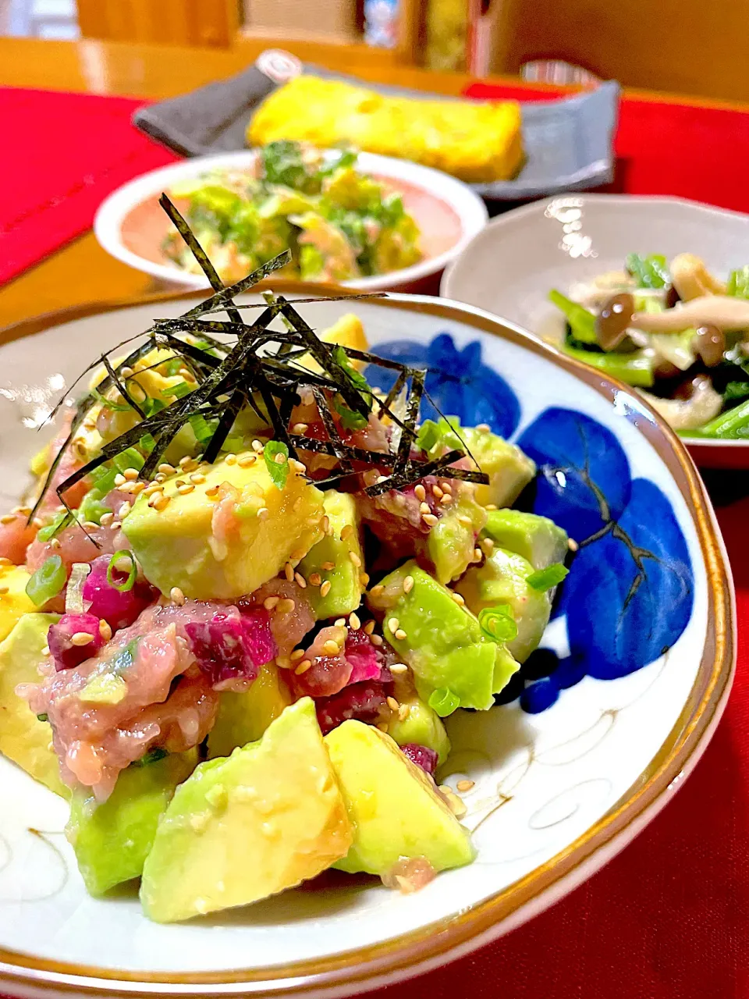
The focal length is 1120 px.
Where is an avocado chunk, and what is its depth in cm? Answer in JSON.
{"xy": [249, 823], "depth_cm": 19.3}
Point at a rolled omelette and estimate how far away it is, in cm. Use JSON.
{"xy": [396, 127], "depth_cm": 42.2}
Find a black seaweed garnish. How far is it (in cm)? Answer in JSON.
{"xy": [259, 387], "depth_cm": 22.6}
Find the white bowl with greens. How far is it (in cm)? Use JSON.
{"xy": [295, 214], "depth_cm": 34.7}
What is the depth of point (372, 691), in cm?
21.5
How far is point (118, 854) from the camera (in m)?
0.198
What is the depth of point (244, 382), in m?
0.224
